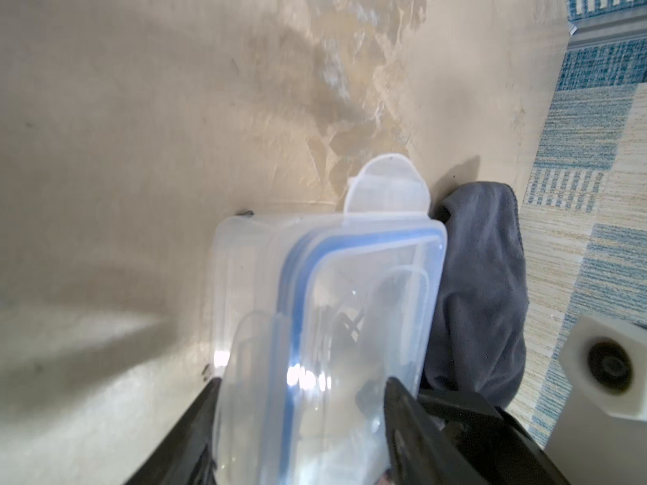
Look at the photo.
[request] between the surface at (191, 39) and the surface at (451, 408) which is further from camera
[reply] the surface at (451, 408)
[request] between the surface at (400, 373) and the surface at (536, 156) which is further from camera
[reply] the surface at (536, 156)
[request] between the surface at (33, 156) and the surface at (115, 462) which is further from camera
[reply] the surface at (115, 462)
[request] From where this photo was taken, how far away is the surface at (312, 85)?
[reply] 117 mm
